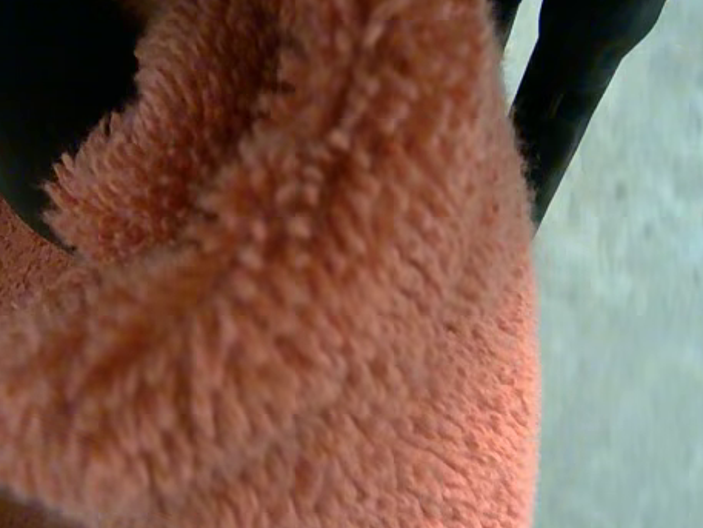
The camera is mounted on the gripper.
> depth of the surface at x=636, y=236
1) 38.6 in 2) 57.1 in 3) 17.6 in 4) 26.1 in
4) 26.1 in
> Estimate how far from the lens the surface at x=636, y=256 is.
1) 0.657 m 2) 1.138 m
1) 0.657 m
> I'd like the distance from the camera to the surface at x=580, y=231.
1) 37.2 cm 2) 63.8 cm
2) 63.8 cm
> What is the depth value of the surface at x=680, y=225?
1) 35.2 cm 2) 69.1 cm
2) 69.1 cm
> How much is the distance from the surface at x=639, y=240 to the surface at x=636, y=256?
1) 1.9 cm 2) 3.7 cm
1) 1.9 cm
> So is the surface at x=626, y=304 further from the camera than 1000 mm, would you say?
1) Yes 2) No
2) No
